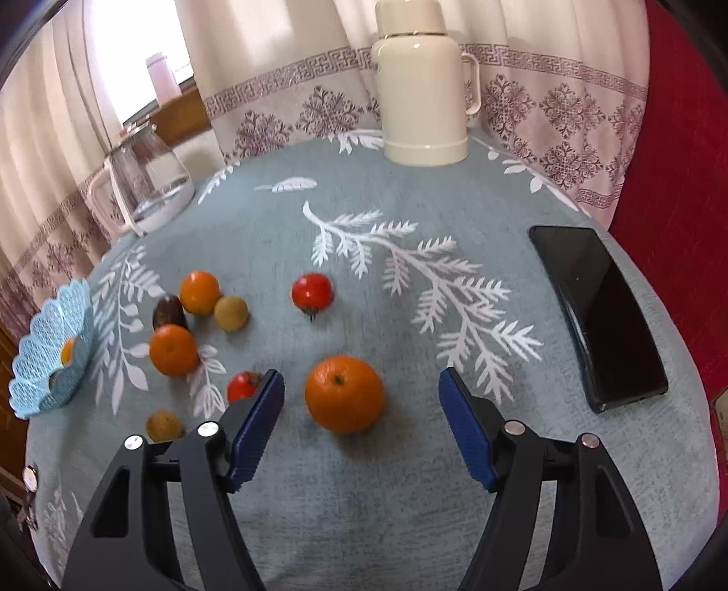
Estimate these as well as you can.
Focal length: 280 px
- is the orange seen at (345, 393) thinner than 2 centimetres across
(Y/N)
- N
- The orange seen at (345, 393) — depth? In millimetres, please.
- Looks like 122 millimetres.
